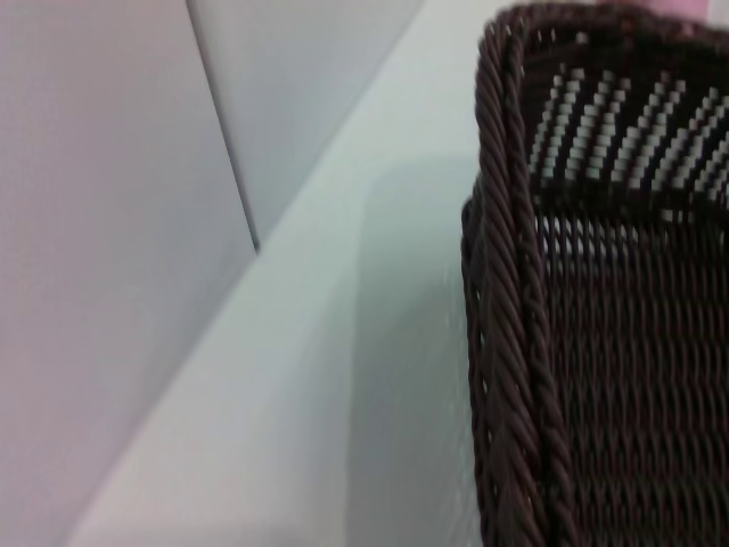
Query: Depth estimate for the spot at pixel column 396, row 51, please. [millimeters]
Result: approximately 480 mm
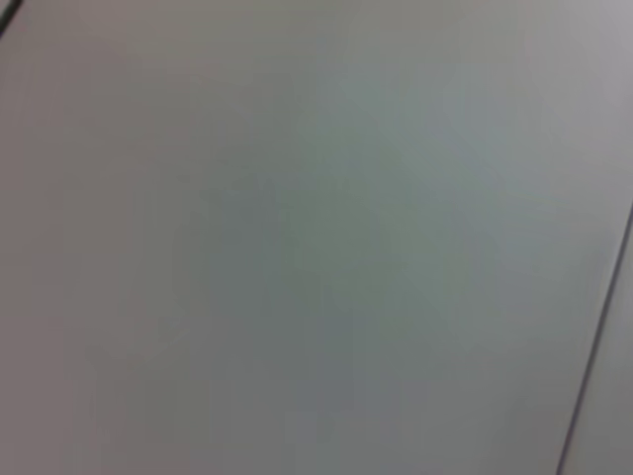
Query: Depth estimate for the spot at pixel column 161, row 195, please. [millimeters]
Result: approximately 266 mm
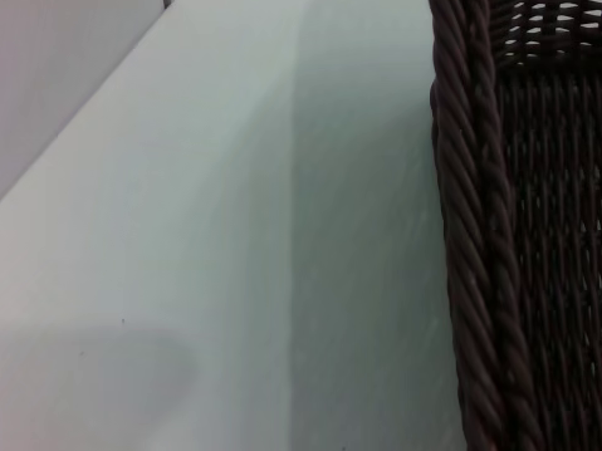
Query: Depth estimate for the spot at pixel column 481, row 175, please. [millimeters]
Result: approximately 198 mm
